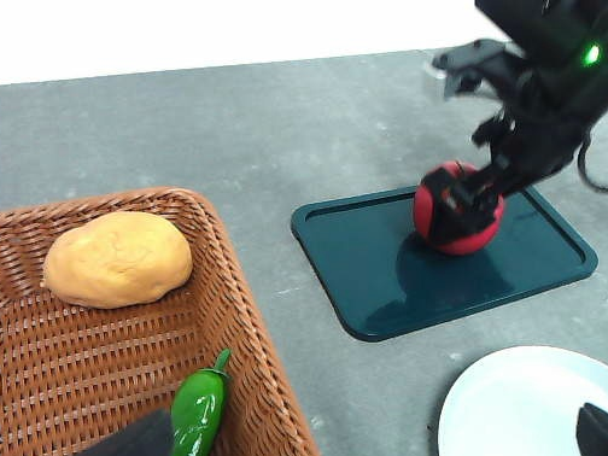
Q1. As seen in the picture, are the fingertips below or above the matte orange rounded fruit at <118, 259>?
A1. Below.

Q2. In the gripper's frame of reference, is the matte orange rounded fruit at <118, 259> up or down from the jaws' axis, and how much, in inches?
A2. 1.5 inches down.

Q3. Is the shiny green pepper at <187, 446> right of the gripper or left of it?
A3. Left.

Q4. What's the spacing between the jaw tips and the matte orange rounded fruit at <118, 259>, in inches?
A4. 11.9 inches.

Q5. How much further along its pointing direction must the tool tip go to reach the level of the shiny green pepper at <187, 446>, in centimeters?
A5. 16.0 centimeters.

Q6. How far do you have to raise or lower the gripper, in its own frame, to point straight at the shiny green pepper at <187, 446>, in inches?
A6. 4.9 inches down.

